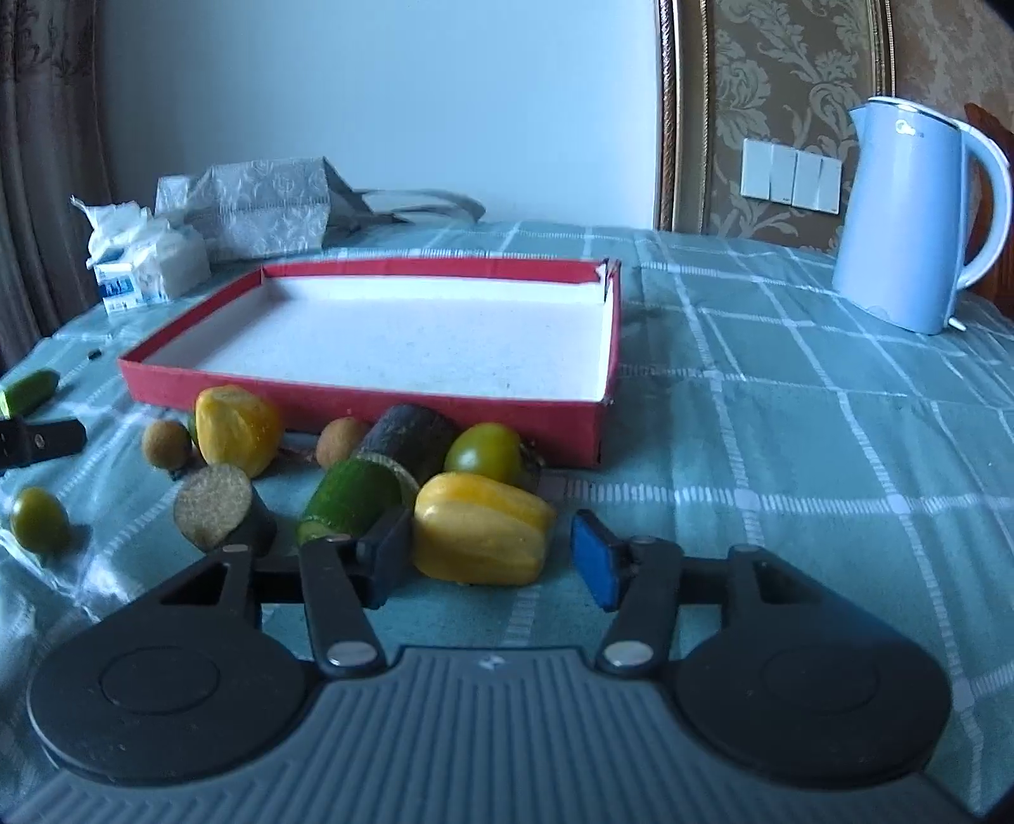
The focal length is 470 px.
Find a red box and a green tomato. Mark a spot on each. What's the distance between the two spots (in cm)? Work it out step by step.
Red box: pixel (512, 341), depth ≈ 30.0 cm
Green tomato: pixel (487, 450), depth ≈ 17.1 cm
Gap in the image plane ≈ 5.8 cm
Depth gap = 30.0 - 17.1 = 12.9 cm
Straight-line distance = sqrt(gap in the image plane^2 + depth gap^2) = sqrt(5.8^2 + 12.9^2) = 14.1 cm
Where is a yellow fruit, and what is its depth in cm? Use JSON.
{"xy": [241, 430], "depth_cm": 18.7}
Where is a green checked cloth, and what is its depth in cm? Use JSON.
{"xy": [772, 416], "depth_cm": 22.6}
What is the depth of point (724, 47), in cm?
45.9
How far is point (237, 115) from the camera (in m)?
0.71
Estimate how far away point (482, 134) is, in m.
0.68
